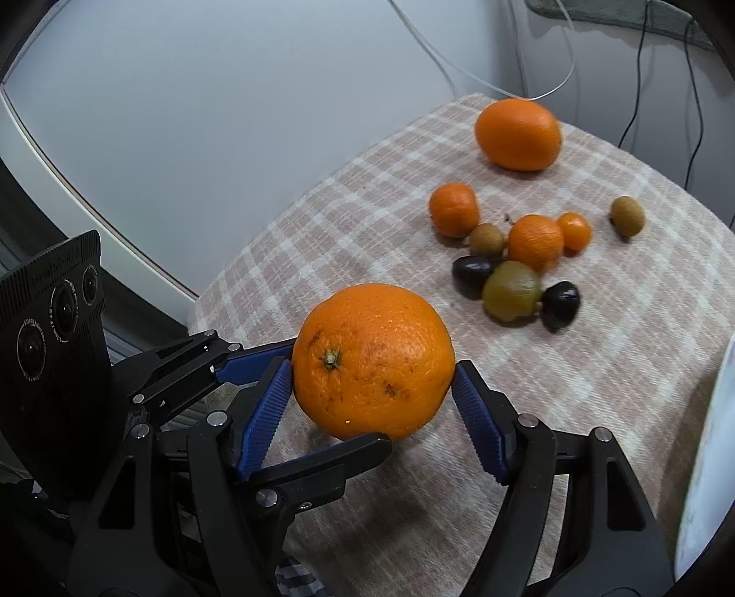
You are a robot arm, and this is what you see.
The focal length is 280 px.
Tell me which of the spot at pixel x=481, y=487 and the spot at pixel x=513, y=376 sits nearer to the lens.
The spot at pixel x=481, y=487.

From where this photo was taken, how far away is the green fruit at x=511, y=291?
That's 13.4 centimeters.

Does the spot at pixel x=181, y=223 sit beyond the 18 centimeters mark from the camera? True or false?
True

